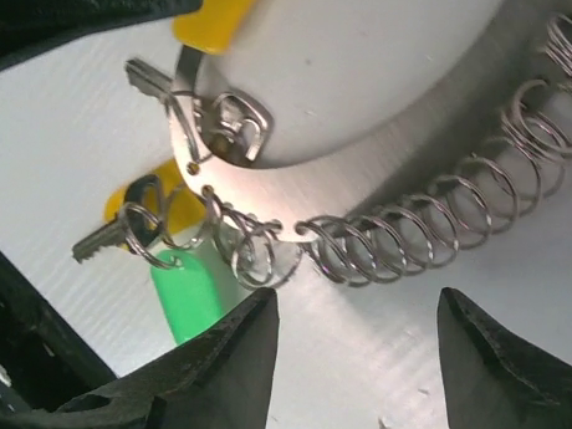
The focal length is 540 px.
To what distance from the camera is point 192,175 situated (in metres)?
0.17

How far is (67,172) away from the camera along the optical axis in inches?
7.84

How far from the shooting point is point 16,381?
0.23m

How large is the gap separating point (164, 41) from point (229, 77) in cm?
2.4

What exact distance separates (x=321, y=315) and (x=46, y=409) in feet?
0.42

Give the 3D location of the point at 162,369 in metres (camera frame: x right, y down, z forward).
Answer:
(-0.020, 0.026, 0.091)

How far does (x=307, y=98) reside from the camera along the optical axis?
0.16m

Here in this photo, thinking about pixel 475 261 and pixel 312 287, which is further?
pixel 312 287

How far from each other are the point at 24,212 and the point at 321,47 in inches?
5.00

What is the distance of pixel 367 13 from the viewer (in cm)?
15.0

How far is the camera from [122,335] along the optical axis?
0.671ft

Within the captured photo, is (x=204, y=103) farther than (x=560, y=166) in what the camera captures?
Yes

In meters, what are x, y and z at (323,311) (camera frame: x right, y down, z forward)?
(0.013, 0.031, 0.172)

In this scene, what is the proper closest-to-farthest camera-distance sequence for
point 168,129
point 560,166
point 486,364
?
point 486,364
point 560,166
point 168,129

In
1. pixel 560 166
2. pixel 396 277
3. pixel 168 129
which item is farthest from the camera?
pixel 168 129

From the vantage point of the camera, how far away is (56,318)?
0.22 metres

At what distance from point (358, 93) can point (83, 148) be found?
98 mm

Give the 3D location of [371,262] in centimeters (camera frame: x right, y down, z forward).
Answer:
(2.6, 1.5, 16.2)

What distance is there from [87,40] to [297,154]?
0.08 m

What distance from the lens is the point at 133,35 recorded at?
179mm

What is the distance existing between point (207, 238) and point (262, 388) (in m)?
0.07

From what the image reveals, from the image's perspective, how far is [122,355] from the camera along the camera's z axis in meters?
0.21

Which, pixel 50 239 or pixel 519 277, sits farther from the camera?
pixel 50 239
